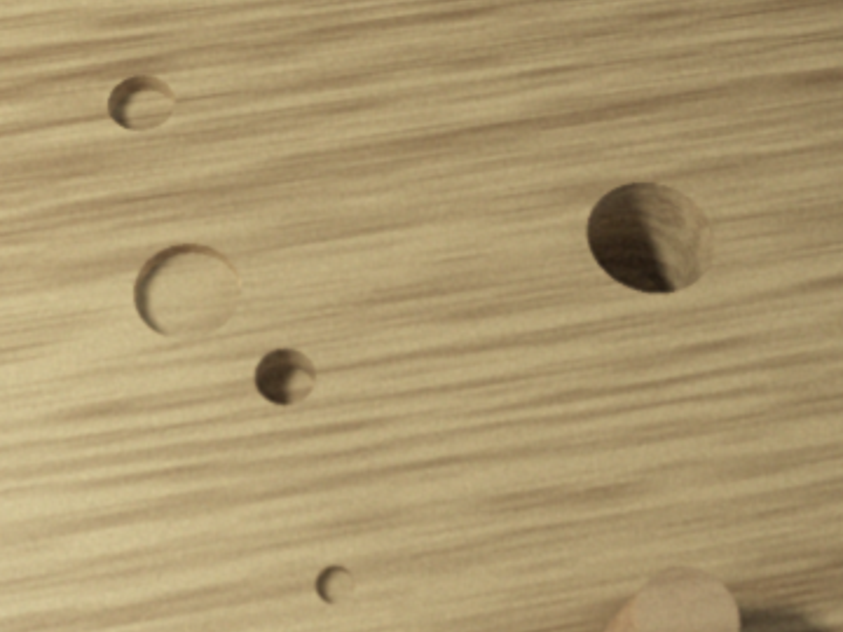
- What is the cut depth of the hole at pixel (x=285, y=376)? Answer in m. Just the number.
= 0.009
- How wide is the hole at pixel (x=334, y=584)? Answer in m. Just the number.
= 0.007
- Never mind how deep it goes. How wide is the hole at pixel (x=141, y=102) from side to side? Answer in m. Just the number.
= 0.014
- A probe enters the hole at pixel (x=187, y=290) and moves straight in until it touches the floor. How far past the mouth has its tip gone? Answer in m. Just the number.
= 0.004
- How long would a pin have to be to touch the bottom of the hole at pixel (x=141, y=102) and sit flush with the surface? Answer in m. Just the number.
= 0.005
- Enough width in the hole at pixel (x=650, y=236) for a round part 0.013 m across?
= Yes.
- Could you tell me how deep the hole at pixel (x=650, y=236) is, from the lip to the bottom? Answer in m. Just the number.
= 0.035
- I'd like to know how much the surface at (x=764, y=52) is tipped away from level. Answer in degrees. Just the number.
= 0
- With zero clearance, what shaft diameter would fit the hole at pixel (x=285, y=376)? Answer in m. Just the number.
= 0.012
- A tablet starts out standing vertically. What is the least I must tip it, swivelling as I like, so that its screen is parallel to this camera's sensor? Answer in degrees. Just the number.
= 64
